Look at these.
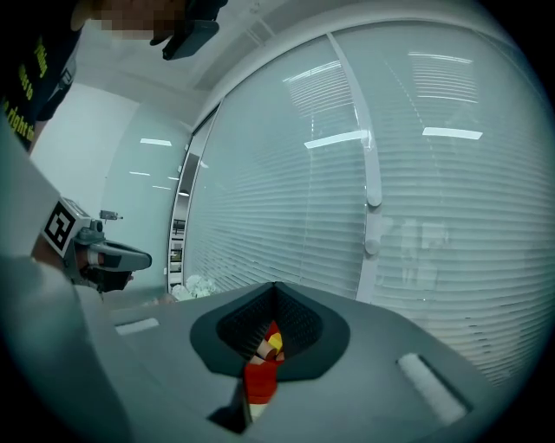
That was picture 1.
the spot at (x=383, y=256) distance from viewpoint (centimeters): 21.9
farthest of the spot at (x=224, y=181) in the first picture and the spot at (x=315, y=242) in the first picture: spot at (x=224, y=181) in the first picture
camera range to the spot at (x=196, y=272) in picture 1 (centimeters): 70.7
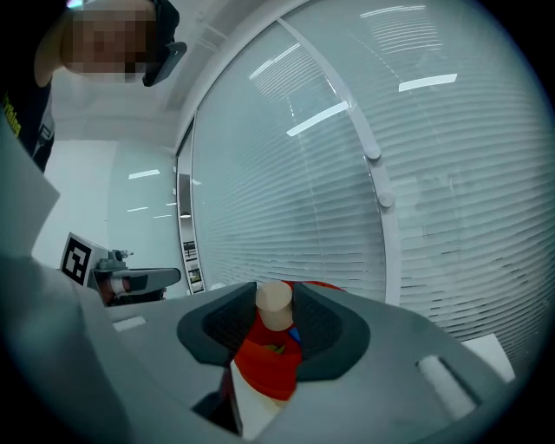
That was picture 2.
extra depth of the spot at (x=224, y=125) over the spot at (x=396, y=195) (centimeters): 39.1
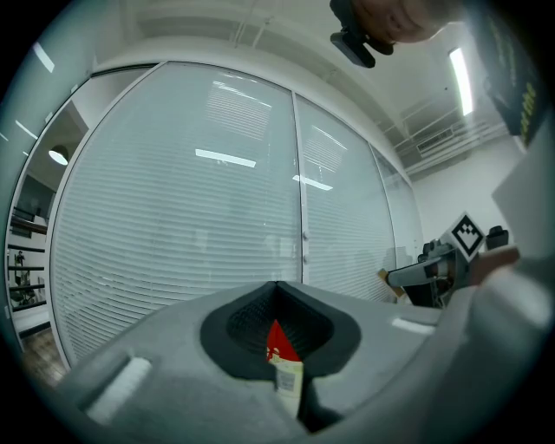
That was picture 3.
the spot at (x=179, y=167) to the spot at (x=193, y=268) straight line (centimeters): 35.4
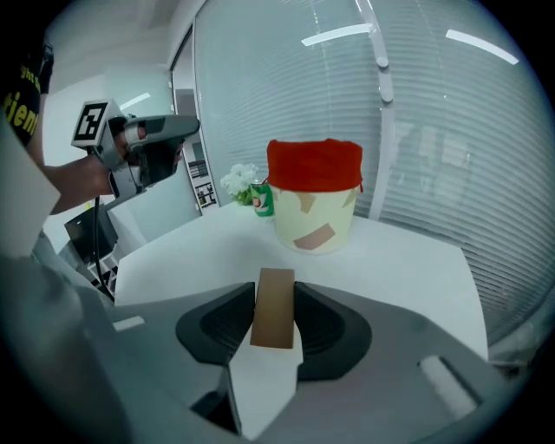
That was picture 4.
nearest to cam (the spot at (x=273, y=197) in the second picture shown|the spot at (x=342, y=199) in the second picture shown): spot at (x=342, y=199) in the second picture shown
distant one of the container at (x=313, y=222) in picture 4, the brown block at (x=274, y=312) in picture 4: container
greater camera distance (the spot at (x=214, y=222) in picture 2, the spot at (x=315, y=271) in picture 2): spot at (x=214, y=222) in picture 2
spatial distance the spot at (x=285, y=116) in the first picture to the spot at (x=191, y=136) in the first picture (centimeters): 184.5
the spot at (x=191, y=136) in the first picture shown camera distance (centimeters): 151.2
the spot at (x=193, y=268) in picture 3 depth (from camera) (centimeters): 34.8
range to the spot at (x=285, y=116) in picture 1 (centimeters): 44.0
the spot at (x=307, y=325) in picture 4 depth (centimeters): 7.8
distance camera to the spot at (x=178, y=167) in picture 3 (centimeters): 38.0
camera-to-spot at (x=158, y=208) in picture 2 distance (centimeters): 132.9
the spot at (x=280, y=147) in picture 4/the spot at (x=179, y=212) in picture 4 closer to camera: spot at (x=280, y=147) in picture 4
